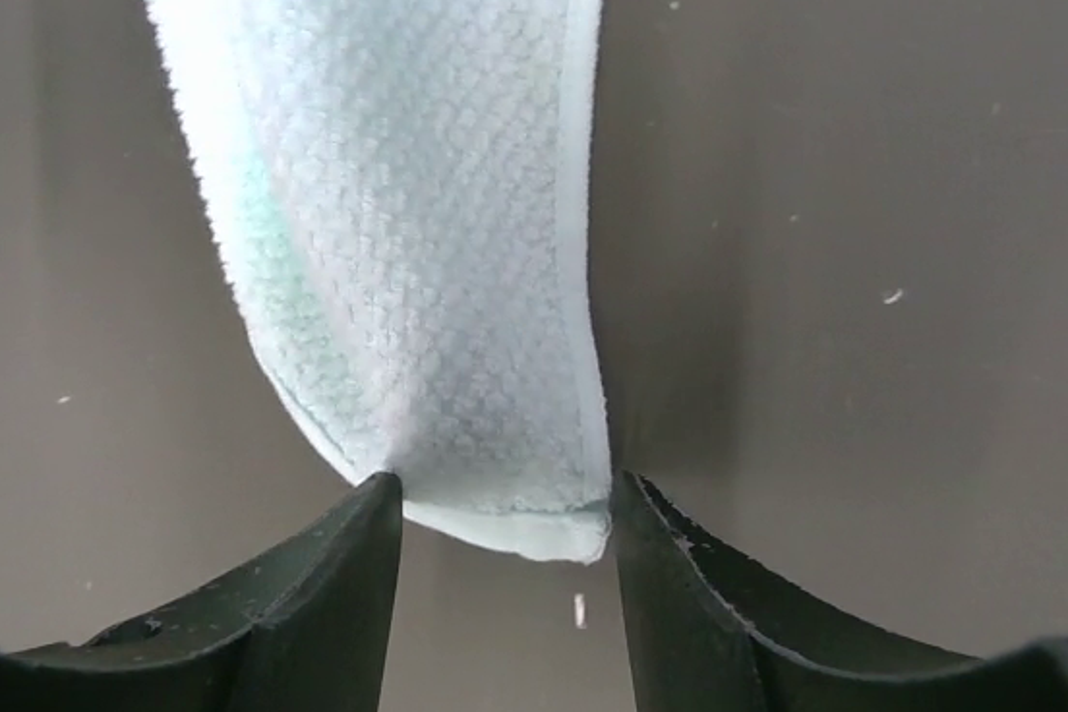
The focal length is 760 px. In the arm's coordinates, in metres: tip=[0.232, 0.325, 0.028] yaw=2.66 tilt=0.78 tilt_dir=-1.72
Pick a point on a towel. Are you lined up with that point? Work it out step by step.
Towel: at (382, 76)
Where the gripper would land if it went straight down: (518, 481)
Error right in the image: about -0.025 m
Error up in the image: about 0.078 m
Image right, in the arm's axes = (cos(yaw), sin(yaw)) = (cos(2.66), sin(2.66)) = (-0.886, 0.463)
Image up, in the arm's axes = (-sin(yaw), cos(yaw)) = (-0.463, -0.886)
Move = error right * image right + error up * image up = -0.025 * (-0.886, 0.463) + 0.078 * (-0.463, -0.886) = (-0.014, -0.081) m
New position = tip + move = (0.232, 0.325) + (-0.014, -0.081) = (0.218, 0.244) m
Distance to move = sqrt((-0.014)^2 + (-0.081)^2) = 0.082 m
Lined up (within 0.02 m)? 0.082 >= 0.02, so no
